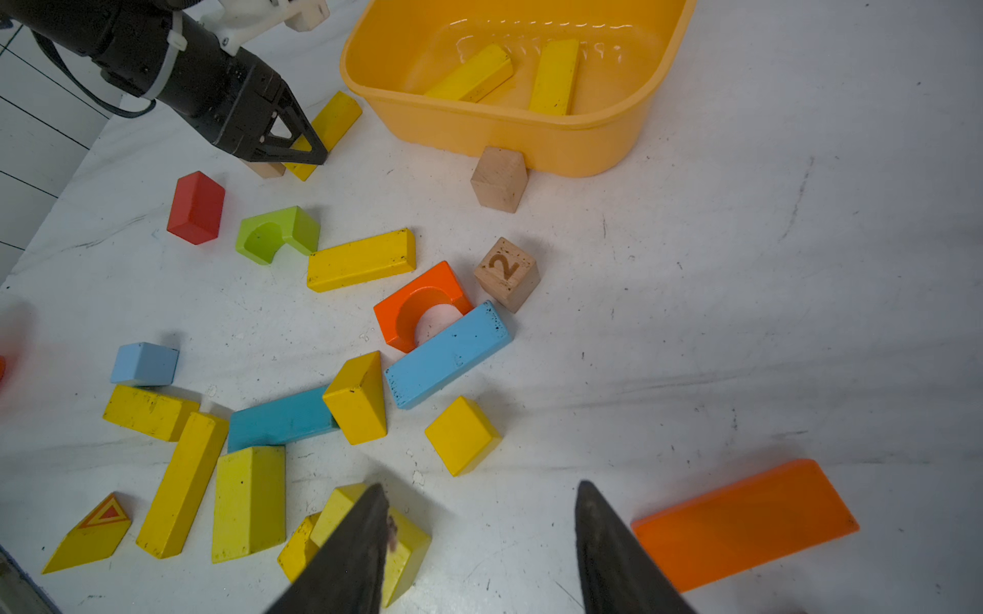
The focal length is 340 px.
<question>To tap the yellow block near (175, 504) on the edge farthest from the gripper, which edge should the gripper aim for, right or left as seen by the camera?</question>
<answer>left</answer>
<question>Stitching this image onto the right end of a panorama, would the yellow block near (175, 504) sit nearer the stitch line than the far edge?</question>
<answer>yes</answer>
